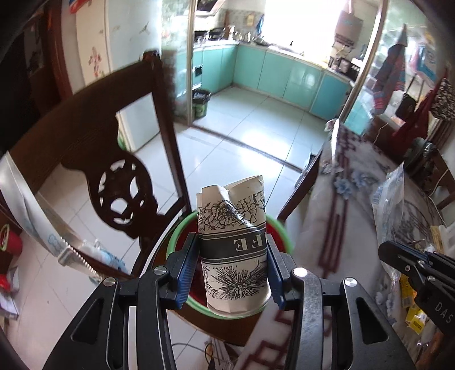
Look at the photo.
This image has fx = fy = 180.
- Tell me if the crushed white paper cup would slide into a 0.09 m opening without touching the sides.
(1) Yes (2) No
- (1)
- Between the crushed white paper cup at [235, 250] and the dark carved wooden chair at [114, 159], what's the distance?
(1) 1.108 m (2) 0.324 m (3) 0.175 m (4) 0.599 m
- (2)
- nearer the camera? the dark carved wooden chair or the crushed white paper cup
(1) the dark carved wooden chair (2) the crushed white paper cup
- (2)
